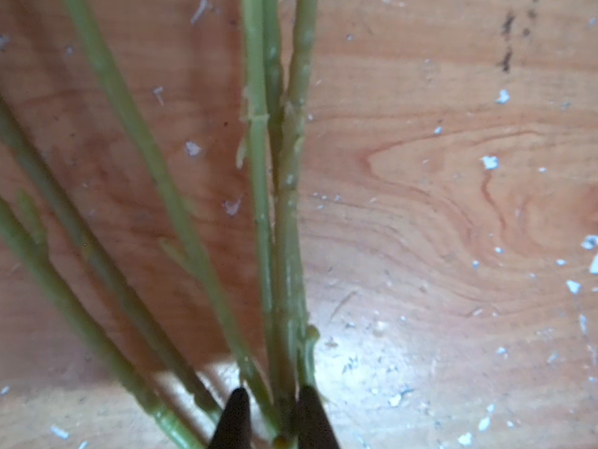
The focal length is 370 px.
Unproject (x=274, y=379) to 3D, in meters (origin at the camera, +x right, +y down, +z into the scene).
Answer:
(-0.008, 0.040, 0.108)

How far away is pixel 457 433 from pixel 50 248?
0.463 ft

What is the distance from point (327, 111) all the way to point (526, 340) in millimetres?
103

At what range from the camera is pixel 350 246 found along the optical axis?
0.112 meters

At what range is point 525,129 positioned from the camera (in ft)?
0.391

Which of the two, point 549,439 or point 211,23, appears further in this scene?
point 549,439

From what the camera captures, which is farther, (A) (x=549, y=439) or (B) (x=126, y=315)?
(A) (x=549, y=439)

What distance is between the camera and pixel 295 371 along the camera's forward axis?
10.9 centimetres

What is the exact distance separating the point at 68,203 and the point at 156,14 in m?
0.049

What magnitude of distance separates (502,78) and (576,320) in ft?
0.282

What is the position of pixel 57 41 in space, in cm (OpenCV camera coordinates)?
(-5.6, -4.0, 8.0)

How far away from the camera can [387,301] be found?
0.120m

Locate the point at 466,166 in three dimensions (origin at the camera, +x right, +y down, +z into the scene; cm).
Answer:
(5.0, -1.7, 11.7)

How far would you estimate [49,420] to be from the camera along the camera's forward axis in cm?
10.0

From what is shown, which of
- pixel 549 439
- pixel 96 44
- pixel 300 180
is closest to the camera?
pixel 96 44

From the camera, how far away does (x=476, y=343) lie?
133 mm

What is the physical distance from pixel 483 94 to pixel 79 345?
132mm

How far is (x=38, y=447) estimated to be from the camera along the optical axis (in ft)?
0.331

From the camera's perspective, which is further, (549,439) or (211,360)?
(549,439)

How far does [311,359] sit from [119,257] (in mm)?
61

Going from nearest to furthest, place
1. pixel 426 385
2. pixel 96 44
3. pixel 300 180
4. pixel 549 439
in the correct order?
pixel 96 44
pixel 300 180
pixel 426 385
pixel 549 439

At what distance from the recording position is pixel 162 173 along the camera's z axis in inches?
3.66

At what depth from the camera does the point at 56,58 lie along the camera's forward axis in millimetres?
80
